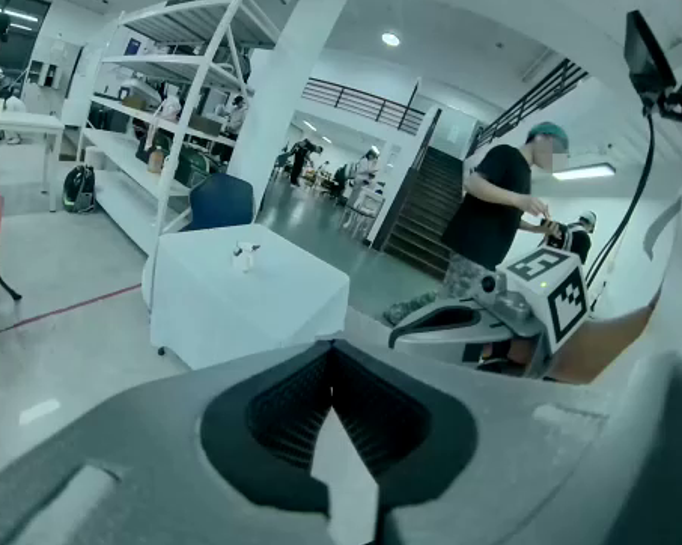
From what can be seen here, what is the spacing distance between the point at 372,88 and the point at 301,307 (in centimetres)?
647.0

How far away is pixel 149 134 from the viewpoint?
3.442 feet

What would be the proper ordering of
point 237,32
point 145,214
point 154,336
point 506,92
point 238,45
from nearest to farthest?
point 154,336
point 237,32
point 238,45
point 145,214
point 506,92

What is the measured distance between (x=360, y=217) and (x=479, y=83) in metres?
5.04

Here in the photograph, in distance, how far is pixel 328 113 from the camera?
464.6 cm

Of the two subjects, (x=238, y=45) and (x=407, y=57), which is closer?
(x=238, y=45)

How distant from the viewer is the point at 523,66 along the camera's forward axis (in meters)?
3.01

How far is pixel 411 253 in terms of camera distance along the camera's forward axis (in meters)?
3.21

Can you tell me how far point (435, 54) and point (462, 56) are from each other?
68.7 centimetres

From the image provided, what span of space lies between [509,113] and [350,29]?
4.46 metres

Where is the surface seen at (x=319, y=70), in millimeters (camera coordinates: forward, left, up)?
(4683, 567, 5493)

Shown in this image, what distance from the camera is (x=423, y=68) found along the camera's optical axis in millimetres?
4336

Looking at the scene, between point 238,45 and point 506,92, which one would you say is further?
point 506,92

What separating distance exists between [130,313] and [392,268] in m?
2.75

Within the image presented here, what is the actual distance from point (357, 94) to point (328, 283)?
6.05 meters

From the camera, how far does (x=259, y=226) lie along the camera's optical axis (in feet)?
4.18

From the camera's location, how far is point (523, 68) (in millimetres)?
3045

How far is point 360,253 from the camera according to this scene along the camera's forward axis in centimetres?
303.7

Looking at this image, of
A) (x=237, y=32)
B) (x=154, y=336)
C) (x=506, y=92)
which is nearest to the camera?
(x=154, y=336)

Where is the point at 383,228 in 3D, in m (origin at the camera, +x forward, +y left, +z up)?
(3.161, -0.606, 0.626)

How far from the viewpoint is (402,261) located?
330.2 centimetres

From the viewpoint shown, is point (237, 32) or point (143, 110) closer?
point (237, 32)

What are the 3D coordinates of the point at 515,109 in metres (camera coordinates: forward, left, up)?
(2.996, -3.405, 2.958)
